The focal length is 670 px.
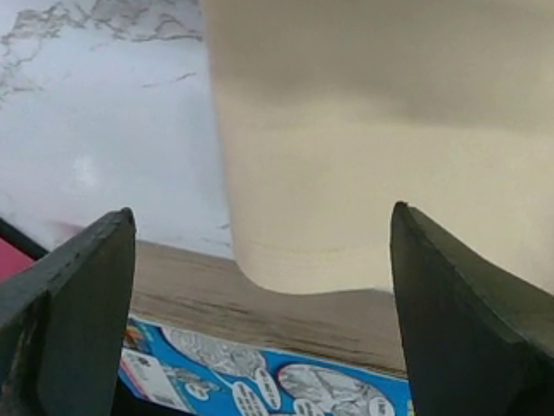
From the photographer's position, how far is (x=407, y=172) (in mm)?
183

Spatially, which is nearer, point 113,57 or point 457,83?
point 457,83

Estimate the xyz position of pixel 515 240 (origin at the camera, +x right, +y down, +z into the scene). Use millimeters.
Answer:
(67, 9, 191)

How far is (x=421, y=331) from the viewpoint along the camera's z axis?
12.4 cm

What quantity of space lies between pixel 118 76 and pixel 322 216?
0.074 m

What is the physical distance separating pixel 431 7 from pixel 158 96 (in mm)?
92

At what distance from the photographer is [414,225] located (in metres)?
0.132

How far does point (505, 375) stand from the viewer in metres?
0.082

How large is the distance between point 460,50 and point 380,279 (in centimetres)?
9.3

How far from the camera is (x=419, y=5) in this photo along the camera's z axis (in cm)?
14.4

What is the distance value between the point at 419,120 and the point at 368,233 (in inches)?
1.87

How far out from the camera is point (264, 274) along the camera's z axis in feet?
0.711

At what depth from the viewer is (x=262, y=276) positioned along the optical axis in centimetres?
21.7

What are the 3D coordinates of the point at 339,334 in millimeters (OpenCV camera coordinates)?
(22, 44, 244)

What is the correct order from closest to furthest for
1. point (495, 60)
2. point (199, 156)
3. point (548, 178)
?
1. point (495, 60)
2. point (548, 178)
3. point (199, 156)

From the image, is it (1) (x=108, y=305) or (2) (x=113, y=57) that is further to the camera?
(2) (x=113, y=57)

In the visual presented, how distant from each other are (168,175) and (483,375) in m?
0.161

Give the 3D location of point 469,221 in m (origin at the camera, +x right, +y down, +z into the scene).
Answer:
(0.054, 0.004, 0.191)

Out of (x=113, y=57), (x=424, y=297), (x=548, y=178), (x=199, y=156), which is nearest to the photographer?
(x=424, y=297)

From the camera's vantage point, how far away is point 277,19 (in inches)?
6.20

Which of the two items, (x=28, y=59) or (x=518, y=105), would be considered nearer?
(x=518, y=105)

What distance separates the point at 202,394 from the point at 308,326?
4.09 inches

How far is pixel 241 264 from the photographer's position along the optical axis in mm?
218
